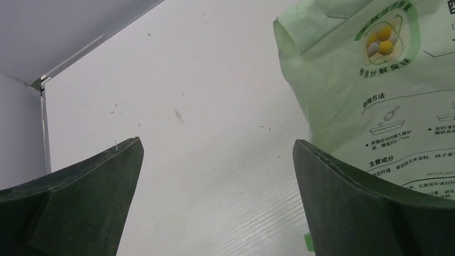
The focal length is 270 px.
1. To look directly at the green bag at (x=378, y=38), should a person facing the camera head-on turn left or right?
Left
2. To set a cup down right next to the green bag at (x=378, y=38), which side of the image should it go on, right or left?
Right
